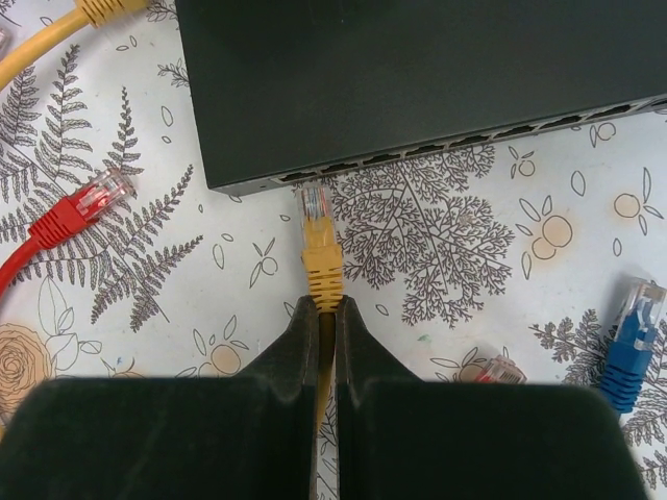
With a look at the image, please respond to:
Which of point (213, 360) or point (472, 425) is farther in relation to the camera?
point (213, 360)

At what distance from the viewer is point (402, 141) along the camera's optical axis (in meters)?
0.12

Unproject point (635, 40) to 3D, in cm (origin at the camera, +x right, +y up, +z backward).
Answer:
(8.5, 6.0, -11.4)

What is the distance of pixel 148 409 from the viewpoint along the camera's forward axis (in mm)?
33

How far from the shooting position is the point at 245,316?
16.0 centimetres

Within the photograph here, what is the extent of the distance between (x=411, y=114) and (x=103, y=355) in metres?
0.15

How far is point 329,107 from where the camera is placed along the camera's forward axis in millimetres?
125

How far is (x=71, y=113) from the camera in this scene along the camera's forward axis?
6.61 inches

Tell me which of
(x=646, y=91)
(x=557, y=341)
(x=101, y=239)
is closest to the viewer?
(x=646, y=91)

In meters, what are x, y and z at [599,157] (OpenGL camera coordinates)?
(0.092, 0.033, -0.140)

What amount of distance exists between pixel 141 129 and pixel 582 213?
0.555ft

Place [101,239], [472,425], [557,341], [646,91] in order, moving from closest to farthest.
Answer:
[472,425] < [646,91] < [557,341] < [101,239]

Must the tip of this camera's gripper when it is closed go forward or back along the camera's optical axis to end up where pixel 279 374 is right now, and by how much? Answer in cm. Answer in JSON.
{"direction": "back", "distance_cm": 6.9}

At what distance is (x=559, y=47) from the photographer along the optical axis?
116 mm

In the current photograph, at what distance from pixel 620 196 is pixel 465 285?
0.198 feet

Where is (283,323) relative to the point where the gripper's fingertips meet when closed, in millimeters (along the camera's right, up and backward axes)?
(-18, -7, -9)

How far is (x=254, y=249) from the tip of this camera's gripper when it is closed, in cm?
3.7

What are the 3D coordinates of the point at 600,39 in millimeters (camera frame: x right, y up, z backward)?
(76, 61, -115)

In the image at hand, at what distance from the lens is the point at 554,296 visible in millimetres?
143

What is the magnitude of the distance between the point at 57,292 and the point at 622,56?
0.22 metres

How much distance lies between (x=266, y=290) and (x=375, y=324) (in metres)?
0.04

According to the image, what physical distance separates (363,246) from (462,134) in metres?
0.05

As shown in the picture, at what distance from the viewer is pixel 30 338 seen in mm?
175

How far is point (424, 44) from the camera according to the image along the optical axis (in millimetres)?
121

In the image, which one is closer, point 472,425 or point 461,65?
point 472,425

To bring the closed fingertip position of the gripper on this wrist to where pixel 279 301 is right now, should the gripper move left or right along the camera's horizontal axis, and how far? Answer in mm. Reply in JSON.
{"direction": "left", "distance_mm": 19}

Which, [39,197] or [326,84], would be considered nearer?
[326,84]
